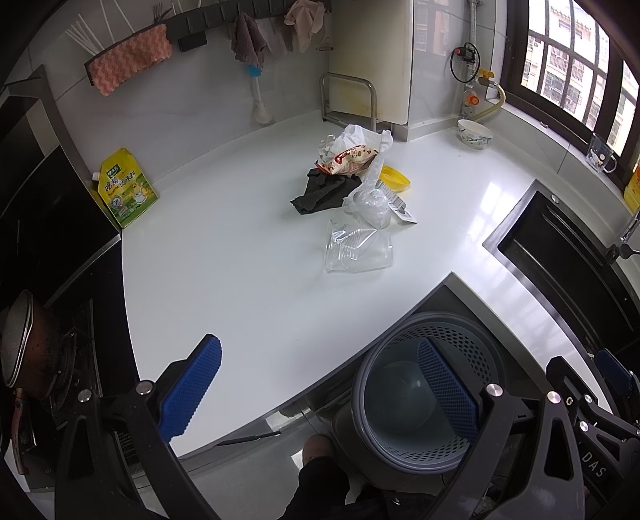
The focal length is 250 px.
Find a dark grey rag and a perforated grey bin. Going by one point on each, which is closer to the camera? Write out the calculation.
Dark grey rag: at (325, 192), depth ≈ 38.6 cm
Perforated grey bin: at (401, 423), depth ≈ 47.6 cm
Compare the depths: 38.6 < 47.6
Closer to the camera: dark grey rag
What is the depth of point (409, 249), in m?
0.365
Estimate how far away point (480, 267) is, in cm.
33.4
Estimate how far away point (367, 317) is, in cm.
30.8
